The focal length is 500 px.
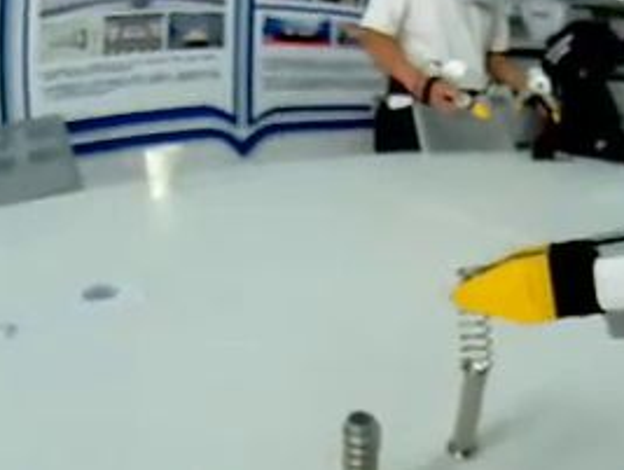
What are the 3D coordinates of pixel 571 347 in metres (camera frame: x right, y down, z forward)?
(0.203, 0.085, 0.344)

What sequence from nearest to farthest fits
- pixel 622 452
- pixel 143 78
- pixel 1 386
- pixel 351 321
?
pixel 622 452 → pixel 1 386 → pixel 351 321 → pixel 143 78

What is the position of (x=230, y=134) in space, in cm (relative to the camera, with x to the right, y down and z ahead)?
(-39.6, -48.5, 233.5)

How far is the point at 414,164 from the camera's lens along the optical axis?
120.6 cm

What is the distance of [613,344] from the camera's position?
0.34 m

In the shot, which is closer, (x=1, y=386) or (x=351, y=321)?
(x=1, y=386)

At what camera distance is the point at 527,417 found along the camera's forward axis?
26.6cm

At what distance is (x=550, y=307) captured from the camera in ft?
0.59

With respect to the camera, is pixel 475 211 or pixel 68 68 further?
pixel 68 68

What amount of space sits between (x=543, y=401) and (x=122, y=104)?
83.16 inches

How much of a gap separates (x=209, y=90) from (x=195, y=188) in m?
1.43

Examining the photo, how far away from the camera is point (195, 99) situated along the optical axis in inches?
86.10

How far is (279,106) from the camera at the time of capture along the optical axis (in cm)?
242.1

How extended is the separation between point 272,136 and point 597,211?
1.86 m

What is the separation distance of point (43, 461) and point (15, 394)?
0.277 feet

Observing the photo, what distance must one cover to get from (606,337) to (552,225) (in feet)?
1.21

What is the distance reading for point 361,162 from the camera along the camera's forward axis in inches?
47.99

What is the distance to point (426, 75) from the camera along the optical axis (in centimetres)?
142.7

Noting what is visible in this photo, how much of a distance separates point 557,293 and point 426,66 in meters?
1.43

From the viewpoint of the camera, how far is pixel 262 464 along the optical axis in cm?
23.9

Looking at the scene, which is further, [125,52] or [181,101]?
[181,101]

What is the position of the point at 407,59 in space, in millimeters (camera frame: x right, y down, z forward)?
(286, -554, 1467)

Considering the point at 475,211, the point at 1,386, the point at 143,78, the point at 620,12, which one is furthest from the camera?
the point at 620,12
